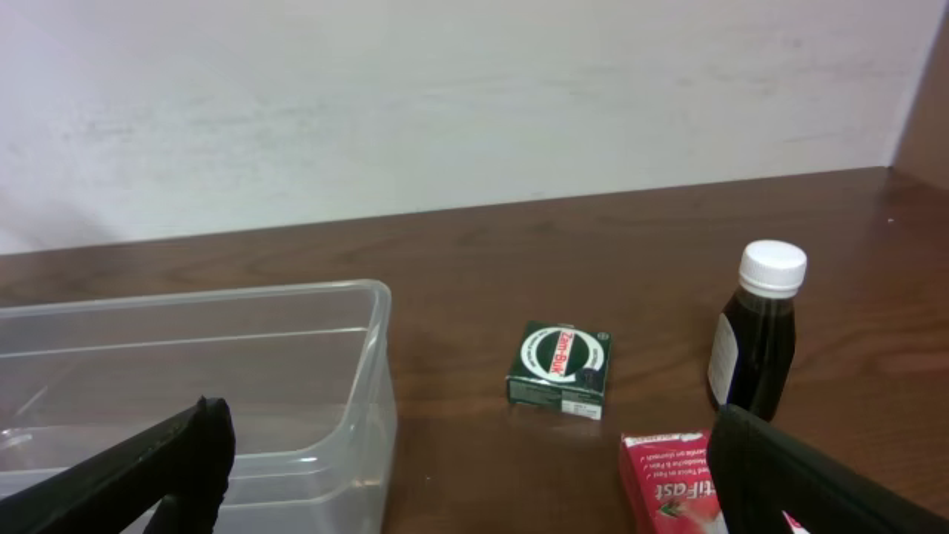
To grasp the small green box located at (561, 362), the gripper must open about 2.3 in.
